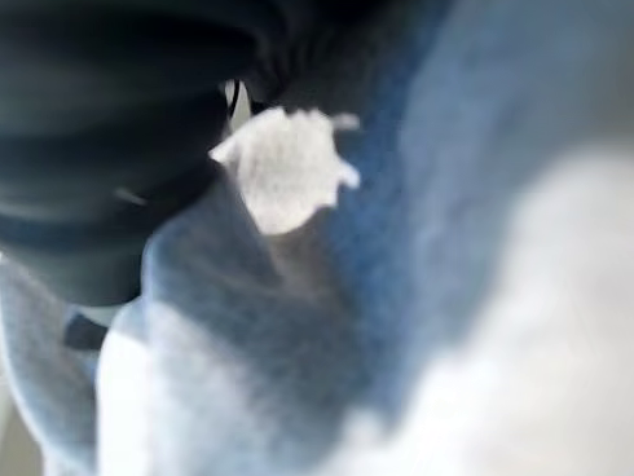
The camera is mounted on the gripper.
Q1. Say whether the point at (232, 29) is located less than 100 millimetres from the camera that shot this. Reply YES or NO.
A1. YES

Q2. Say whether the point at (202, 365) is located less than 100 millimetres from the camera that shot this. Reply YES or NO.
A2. YES

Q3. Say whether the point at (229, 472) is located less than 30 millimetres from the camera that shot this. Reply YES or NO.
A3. NO

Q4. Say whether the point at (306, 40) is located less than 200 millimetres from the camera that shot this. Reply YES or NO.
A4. YES

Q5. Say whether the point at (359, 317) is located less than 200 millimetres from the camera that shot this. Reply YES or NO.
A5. YES

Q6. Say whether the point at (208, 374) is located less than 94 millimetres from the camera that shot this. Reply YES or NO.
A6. YES

